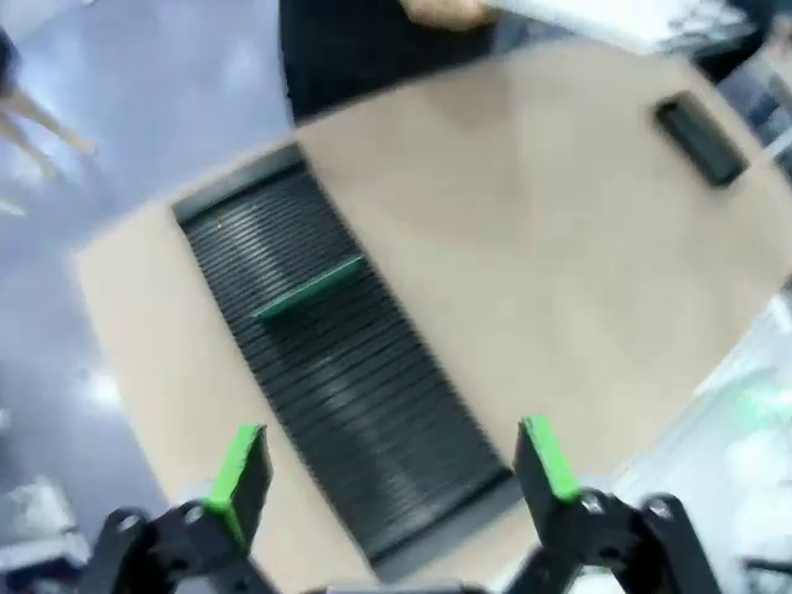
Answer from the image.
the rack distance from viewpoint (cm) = 46.2
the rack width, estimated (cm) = 17.1
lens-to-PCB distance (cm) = 46.2
